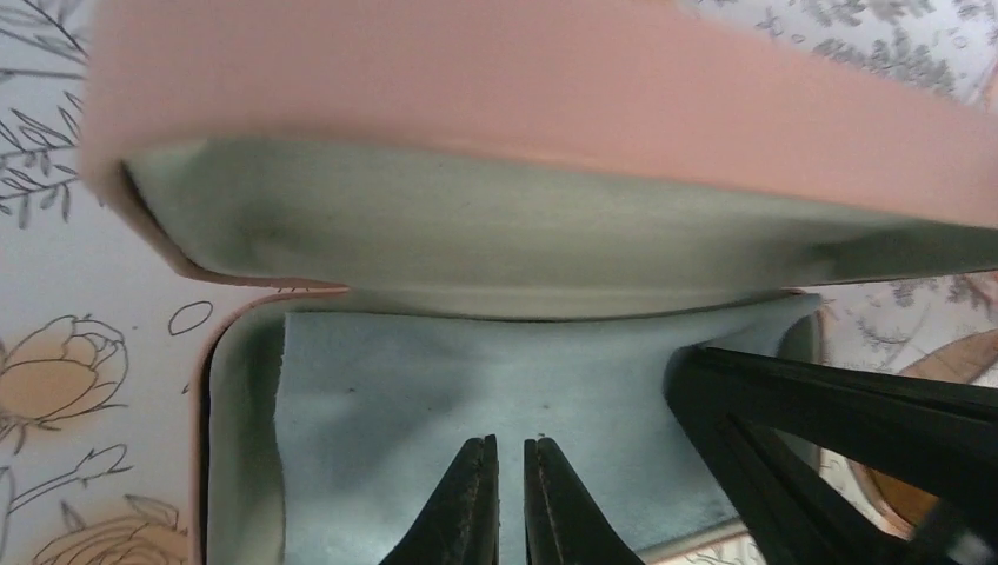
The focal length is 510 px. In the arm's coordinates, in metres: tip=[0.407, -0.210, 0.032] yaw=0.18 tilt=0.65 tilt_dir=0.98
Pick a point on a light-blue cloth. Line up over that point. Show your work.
Light-blue cloth: at (471, 377)
Where the gripper would land: (466, 435)
Gap right in the picture ≈ 0.001 m
Gap up in the picture ≈ 0.013 m
Picture right, in the arm's axes = (cos(yaw), sin(yaw)) = (cos(0.18), sin(0.18)) = (0.984, 0.179)
Picture up, in the arm's axes = (-sin(yaw), cos(yaw)) = (-0.179, 0.984)
Move = gap right × picture right + gap up × picture up = 0.001 × (0.984, 0.179) + 0.013 × (-0.179, 0.984) = (-0.001, 0.013) m
Goal = tip + move = (0.407, -0.210) + (-0.001, 0.013) = (0.406, -0.197) m
Distance to move = √((-0.001)² + 0.013²) = 0.013 m
Lined up before the move (within 0.02 m)? 0.013 < 0.02, so yes
